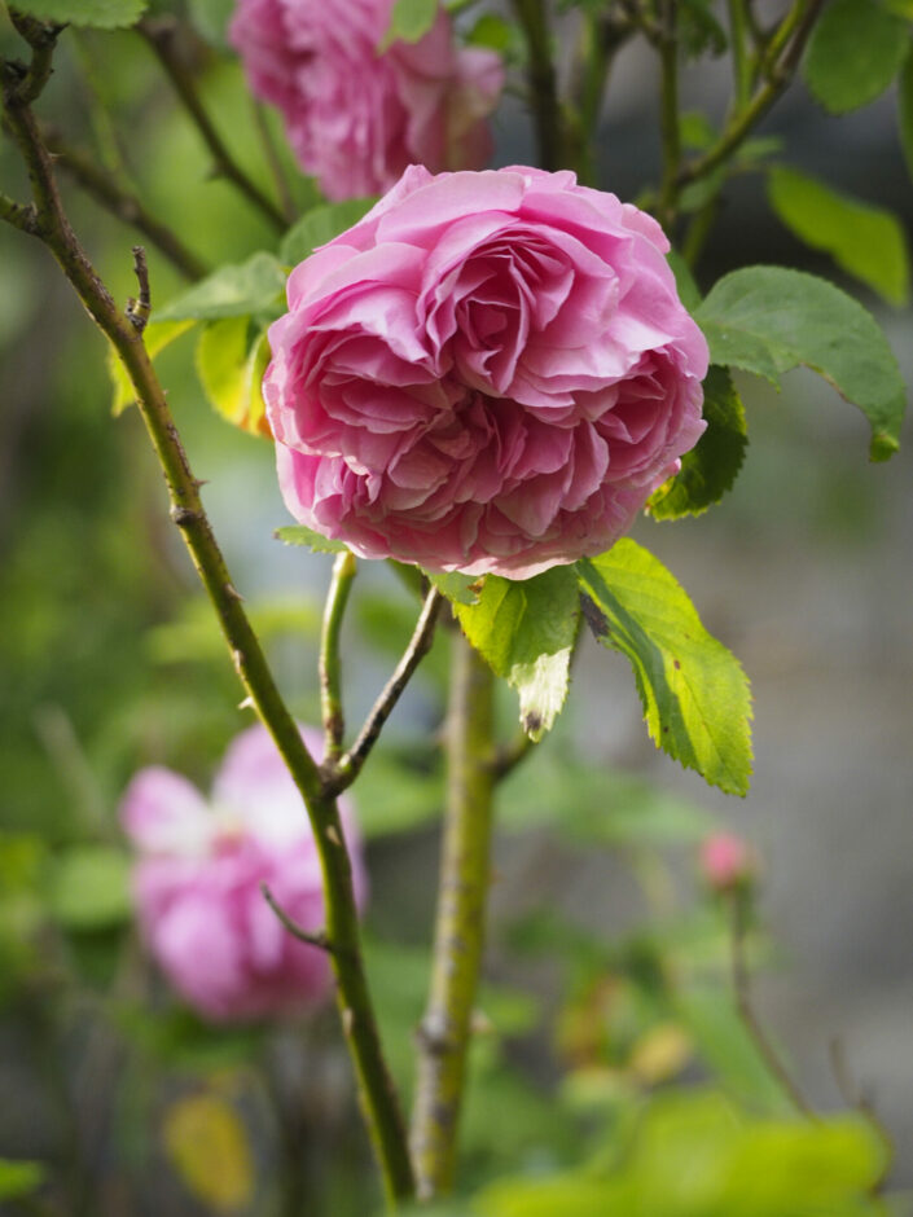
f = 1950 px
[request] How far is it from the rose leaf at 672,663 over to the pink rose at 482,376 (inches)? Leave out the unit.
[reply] 3.1
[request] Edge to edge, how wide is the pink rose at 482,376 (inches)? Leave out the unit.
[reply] 3.0
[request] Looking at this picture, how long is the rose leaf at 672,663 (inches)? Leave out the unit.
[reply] 2.2
